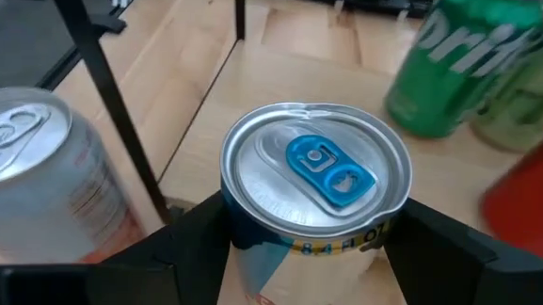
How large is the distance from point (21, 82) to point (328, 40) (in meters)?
1.582

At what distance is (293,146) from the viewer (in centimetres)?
8.9

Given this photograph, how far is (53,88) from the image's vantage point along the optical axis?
313 mm

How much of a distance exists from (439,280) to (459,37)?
0.571ft

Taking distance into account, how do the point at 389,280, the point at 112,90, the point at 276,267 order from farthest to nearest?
1. the point at 389,280
2. the point at 112,90
3. the point at 276,267

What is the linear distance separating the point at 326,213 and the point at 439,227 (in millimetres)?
27

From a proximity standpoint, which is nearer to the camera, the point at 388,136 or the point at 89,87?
the point at 388,136

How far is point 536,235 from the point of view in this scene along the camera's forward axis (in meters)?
0.173

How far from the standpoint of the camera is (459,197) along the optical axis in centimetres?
22.3

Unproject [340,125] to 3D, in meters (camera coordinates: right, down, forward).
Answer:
(0.022, -0.009, 0.098)

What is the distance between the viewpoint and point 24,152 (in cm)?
12.0

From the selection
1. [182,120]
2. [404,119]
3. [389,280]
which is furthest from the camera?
[182,120]

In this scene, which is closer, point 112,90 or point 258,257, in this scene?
point 258,257

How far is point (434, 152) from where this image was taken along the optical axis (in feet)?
0.816

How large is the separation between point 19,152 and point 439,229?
5.79 inches

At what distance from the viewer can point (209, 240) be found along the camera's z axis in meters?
0.079

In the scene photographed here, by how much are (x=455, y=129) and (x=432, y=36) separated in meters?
0.087

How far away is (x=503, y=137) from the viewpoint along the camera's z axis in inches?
9.79

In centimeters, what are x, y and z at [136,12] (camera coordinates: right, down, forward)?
(-18.5, -19.2, 42.1)

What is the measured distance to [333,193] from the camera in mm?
79

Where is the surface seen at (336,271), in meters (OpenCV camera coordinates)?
(0.018, 0.032, 0.083)

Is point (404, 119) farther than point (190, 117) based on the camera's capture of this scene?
No
